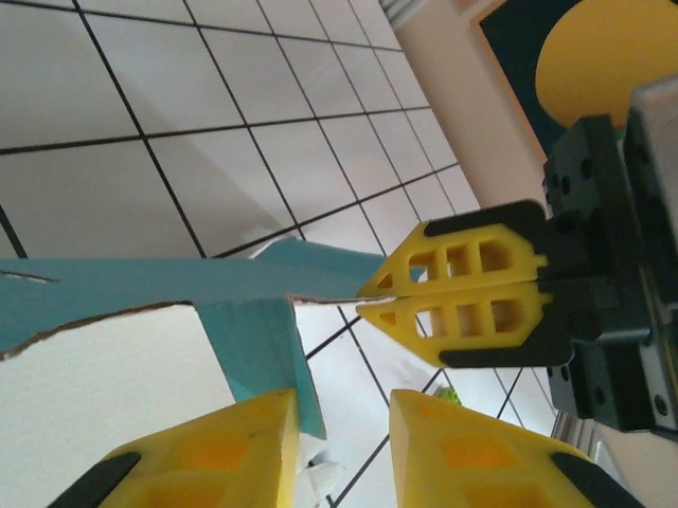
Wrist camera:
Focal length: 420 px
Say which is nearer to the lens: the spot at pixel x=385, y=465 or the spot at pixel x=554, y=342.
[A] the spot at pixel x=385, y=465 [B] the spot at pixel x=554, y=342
[B] the spot at pixel x=554, y=342
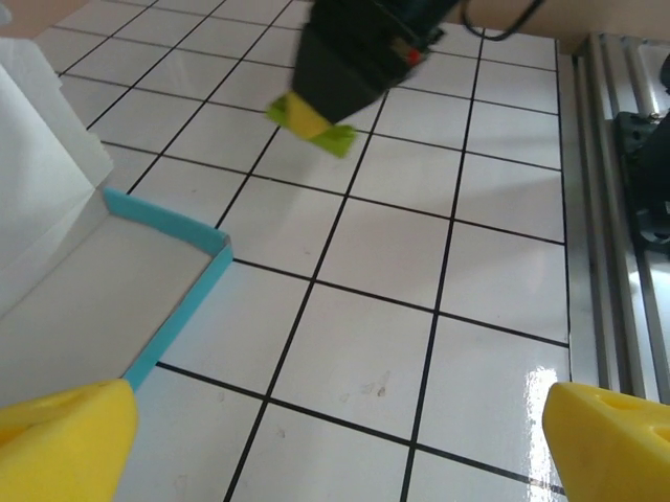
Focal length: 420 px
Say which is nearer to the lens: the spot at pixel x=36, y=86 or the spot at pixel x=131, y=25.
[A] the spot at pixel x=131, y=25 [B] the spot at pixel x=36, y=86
[B] the spot at pixel x=36, y=86
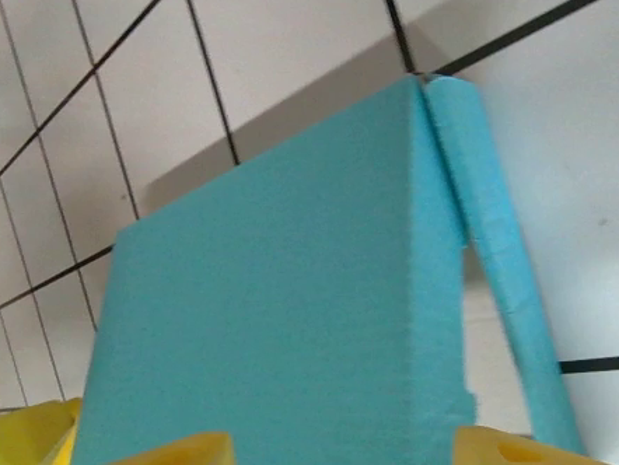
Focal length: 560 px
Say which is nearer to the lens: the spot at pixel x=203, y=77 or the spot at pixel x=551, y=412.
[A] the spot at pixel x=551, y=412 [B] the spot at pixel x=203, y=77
[A] the spot at pixel x=551, y=412
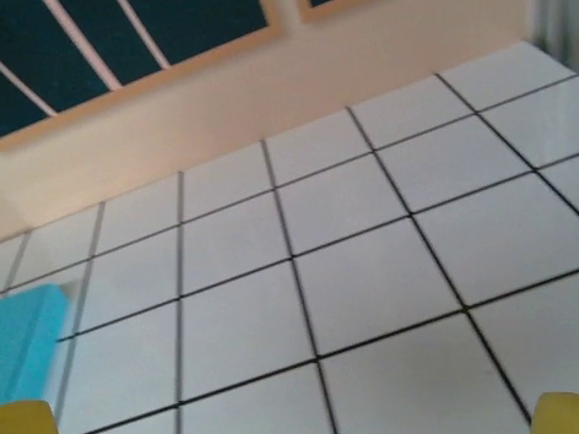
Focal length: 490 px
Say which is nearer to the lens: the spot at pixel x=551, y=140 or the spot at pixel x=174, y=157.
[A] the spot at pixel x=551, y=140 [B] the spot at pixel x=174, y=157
[A] the spot at pixel x=551, y=140
